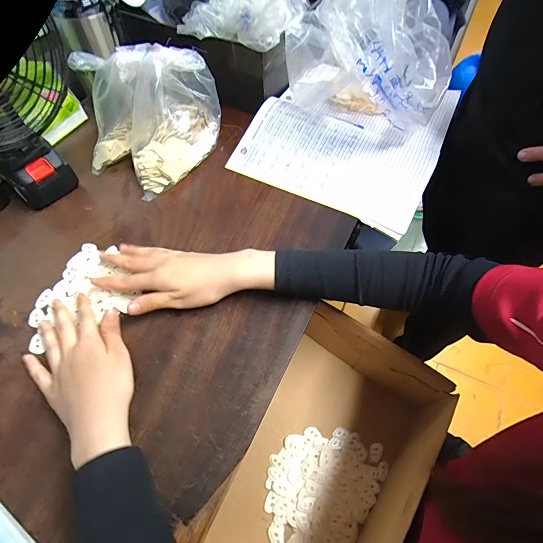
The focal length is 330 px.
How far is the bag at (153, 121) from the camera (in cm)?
52.1
